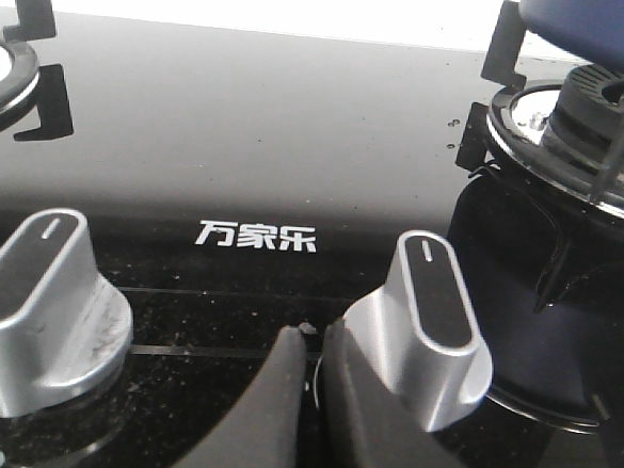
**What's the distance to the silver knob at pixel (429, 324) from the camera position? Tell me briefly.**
The z-distance from the camera to the silver knob at pixel (429, 324) is 12.6 cm.

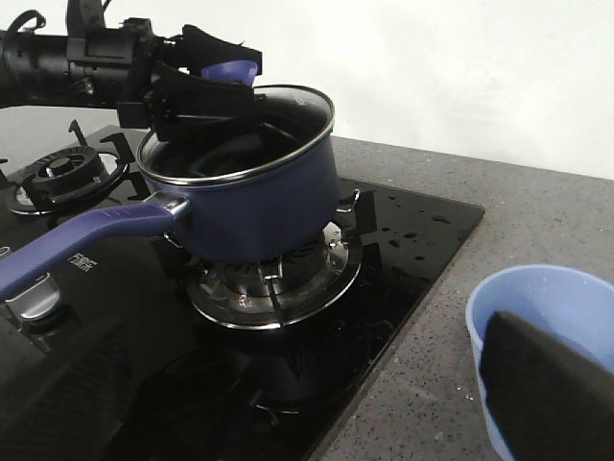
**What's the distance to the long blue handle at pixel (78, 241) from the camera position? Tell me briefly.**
The z-distance from the camera to the long blue handle at pixel (78, 241) is 28.2 cm.

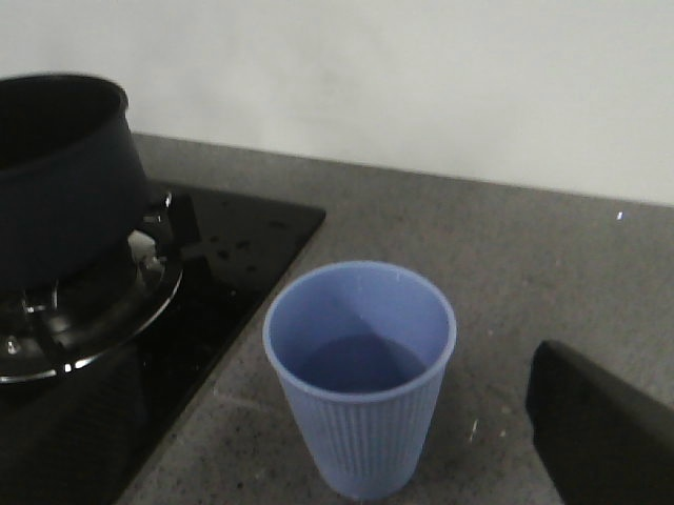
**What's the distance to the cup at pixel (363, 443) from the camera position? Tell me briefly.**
The z-distance from the camera to the cup at pixel (363, 443) is 21.3 cm.

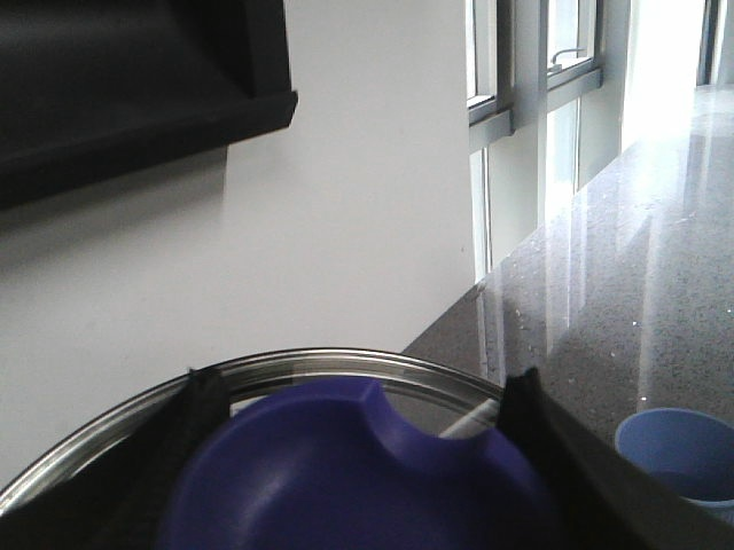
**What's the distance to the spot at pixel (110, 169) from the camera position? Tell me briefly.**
The z-distance from the camera to the spot at pixel (110, 169) is 28.2 cm.

